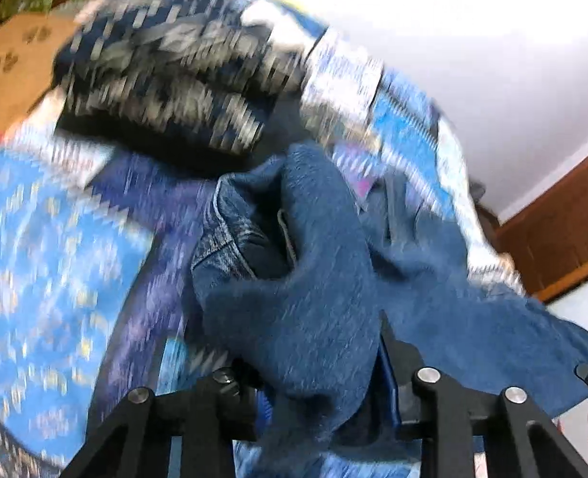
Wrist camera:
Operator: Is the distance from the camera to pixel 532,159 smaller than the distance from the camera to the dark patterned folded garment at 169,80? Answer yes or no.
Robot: no
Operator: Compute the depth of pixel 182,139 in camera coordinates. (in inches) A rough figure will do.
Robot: 10 inches
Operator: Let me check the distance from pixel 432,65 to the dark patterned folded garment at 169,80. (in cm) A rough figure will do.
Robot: 145 centimeters
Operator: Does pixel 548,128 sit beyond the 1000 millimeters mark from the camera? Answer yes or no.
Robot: yes
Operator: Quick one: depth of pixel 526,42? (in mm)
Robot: 898 millimeters
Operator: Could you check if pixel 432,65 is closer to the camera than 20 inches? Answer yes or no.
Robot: no
